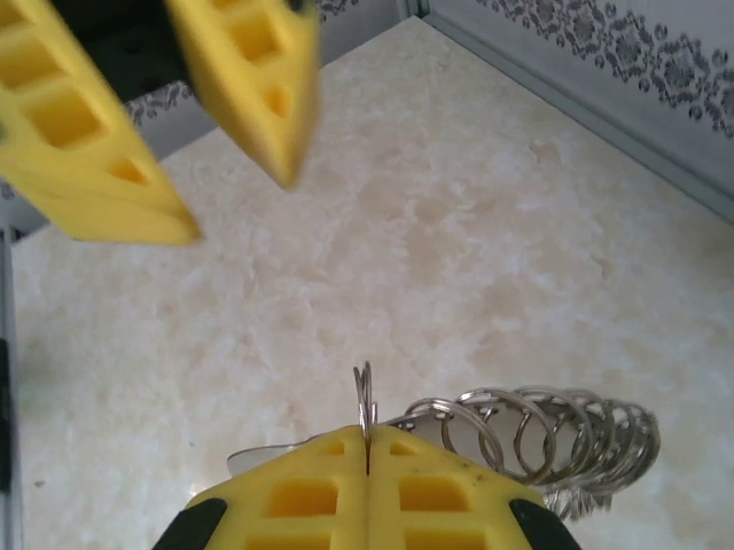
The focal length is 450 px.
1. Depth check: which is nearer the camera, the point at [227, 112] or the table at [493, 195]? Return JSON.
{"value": "point at [227, 112]"}
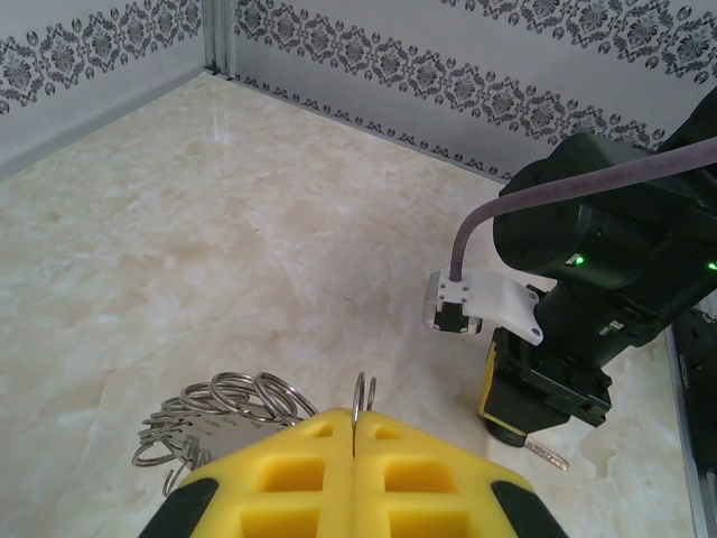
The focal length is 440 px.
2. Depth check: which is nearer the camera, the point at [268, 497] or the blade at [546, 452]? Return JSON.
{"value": "point at [268, 497]"}
